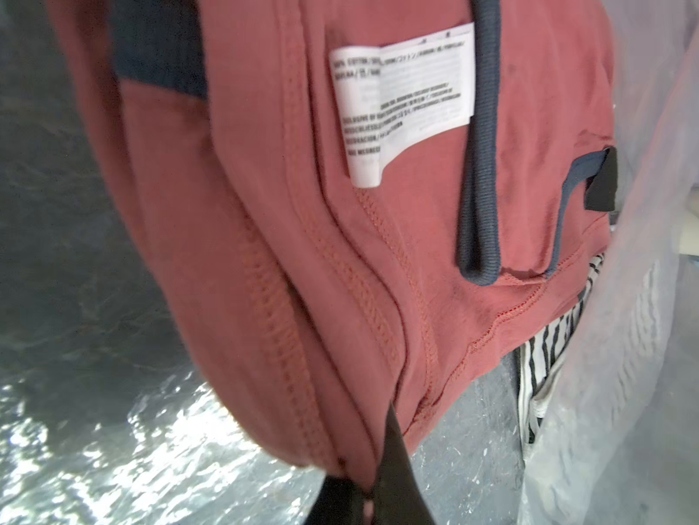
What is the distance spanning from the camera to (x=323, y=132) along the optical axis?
80 mm

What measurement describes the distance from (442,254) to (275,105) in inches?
3.85

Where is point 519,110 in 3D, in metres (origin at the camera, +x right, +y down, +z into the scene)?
(0.086, -0.072, 0.142)

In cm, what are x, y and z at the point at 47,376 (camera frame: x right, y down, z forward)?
(-8.2, 2.9, 8.6)

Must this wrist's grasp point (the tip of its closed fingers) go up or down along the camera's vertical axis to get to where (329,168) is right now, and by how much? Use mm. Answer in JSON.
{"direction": "up", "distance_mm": 73}

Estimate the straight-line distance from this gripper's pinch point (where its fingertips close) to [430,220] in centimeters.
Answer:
7.9

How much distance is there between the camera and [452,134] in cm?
12.2

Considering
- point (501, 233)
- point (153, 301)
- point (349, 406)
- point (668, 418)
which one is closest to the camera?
point (349, 406)

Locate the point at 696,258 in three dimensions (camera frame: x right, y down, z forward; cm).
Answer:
(47.1, -0.5, 36.6)

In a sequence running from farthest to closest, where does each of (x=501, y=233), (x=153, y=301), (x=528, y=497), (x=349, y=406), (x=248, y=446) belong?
(x=528, y=497) → (x=501, y=233) → (x=248, y=446) → (x=153, y=301) → (x=349, y=406)

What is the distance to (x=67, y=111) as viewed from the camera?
8.0 centimetres

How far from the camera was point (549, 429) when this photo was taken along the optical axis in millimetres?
235

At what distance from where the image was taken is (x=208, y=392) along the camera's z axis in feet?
0.351

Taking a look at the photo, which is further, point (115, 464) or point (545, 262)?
point (545, 262)

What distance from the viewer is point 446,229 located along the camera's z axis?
5.34 inches

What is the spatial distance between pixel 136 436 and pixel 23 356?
0.037 metres

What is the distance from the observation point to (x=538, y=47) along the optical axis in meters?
0.143

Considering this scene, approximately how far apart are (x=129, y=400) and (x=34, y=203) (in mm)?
58

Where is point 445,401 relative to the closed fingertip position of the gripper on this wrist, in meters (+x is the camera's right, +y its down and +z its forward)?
(0.042, 0.017, 0.051)

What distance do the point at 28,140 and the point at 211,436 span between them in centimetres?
9.8

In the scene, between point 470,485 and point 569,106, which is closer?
point 569,106

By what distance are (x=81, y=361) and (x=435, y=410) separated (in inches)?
5.34

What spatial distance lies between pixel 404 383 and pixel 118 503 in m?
0.100

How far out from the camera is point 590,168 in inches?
7.75

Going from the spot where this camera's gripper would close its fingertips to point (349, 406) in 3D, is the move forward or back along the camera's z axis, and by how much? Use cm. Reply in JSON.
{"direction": "back", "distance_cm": 2.1}

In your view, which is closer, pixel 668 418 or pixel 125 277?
pixel 125 277

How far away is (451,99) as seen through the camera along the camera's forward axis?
0.368 feet
